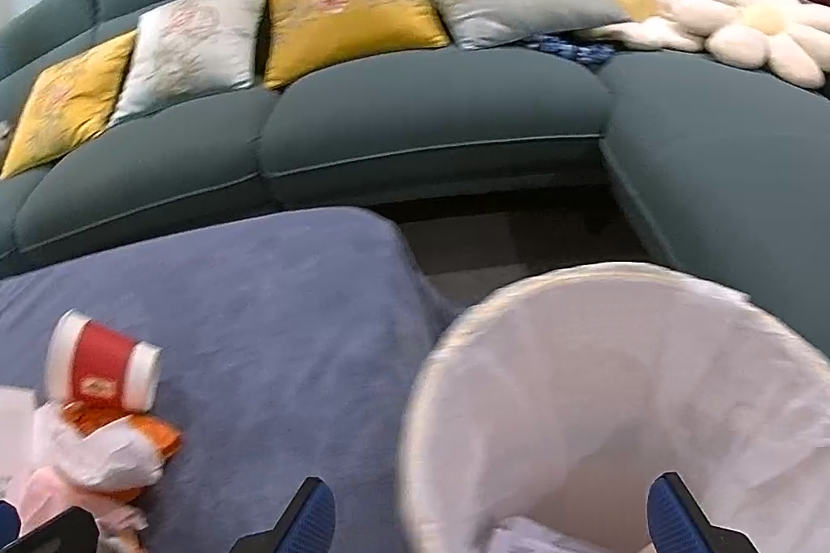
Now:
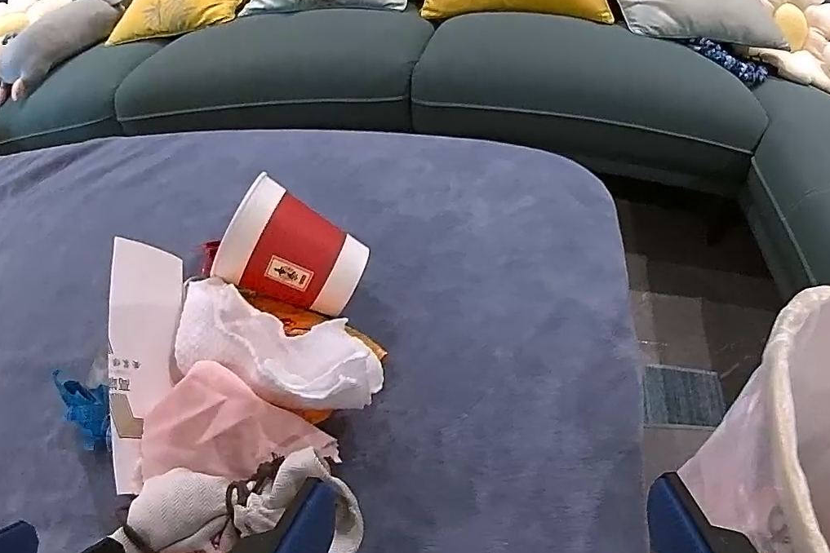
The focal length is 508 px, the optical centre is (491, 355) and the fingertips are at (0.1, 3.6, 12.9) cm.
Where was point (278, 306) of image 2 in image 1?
[104, 411]
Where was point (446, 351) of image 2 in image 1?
[227, 421]
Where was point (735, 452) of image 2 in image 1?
[424, 474]
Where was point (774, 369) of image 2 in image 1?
[428, 385]
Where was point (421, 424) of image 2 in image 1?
[206, 487]
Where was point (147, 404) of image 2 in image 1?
[19, 506]
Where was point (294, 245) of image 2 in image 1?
[97, 364]
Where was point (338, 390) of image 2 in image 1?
[108, 475]
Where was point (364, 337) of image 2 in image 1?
[156, 424]
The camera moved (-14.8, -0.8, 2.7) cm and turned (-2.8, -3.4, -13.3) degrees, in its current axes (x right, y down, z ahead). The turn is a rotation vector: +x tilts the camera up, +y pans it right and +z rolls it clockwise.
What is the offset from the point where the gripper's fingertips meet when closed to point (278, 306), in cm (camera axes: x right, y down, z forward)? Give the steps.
Match in image 1: (104, 411)
Lens distortion: too large to triangulate
Depth ≈ 29.3 cm
Right of the camera ≈ -13.2 cm
Down from the camera ≈ -3.1 cm
Offset = (right, down, depth) - fingertips = (-13.2, -3.1, 29.3) - (0.1, 3.6, 12.9) = (-13.3, -6.7, 16.4) cm
Would the fingertips close on that exact spot? no
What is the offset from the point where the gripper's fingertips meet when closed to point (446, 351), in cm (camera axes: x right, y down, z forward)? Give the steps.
Match in image 1: (227, 421)
Lens distortion: too large to triangulate
Depth ≈ 31.3 cm
Right of the camera = (x - centre x) * depth / focal length = (446 - 491) * 31.3 / 508 = -2.8 cm
Down from the camera = (y - centre y) * depth / focal length = (351 - 355) * 31.3 / 508 = -0.2 cm
Offset = (right, down, depth) - fingertips = (-2.8, -0.2, 31.3) - (0.1, 3.6, 12.9) = (-2.9, -3.8, 18.4) cm
Would the fingertips close on that exact spot? no
